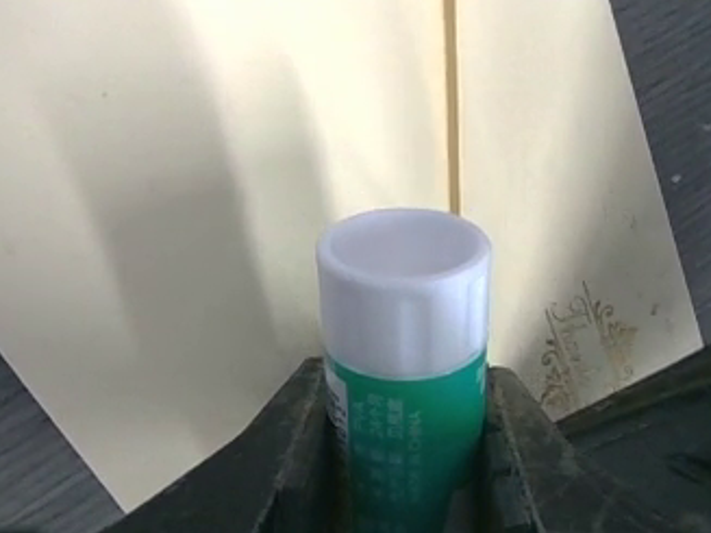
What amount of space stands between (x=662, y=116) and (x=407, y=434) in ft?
0.315

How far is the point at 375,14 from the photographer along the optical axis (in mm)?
139

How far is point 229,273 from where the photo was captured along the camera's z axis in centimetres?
14.0

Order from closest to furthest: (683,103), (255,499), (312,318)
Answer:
(255,499), (312,318), (683,103)

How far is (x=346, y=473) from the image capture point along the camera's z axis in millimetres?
113

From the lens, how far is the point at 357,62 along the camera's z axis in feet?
0.459

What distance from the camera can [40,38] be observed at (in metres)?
0.119

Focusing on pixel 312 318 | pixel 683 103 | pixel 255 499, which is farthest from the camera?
pixel 683 103

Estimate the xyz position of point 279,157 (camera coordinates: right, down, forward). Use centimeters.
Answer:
(-1.1, -1.6, 13.8)

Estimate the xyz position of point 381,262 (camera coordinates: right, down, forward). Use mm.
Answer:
(3, 0, 101)

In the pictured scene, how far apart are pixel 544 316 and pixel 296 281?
0.170 ft

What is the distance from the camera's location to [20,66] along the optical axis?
0.119 meters

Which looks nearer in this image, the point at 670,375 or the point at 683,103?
the point at 670,375

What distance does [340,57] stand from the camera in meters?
0.139

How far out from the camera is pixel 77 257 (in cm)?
12.9

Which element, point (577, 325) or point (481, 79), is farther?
point (577, 325)

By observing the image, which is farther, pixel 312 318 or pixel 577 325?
pixel 577 325

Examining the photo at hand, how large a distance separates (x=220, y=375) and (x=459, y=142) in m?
0.053

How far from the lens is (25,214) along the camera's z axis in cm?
12.4

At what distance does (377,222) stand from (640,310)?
9.5cm

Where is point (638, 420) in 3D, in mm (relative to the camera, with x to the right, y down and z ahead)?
(46, 25, 148)

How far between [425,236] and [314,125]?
40mm
